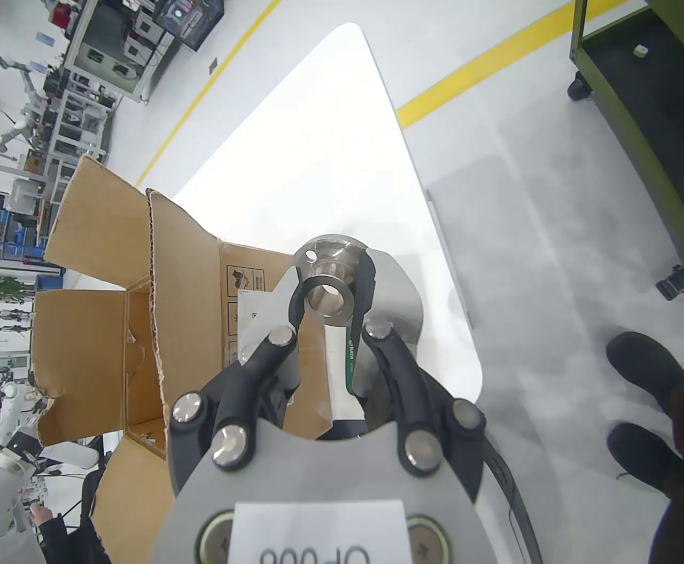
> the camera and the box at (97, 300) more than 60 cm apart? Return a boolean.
False
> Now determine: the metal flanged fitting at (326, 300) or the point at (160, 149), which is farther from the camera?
The point at (160, 149)
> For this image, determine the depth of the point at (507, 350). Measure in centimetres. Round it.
72 cm
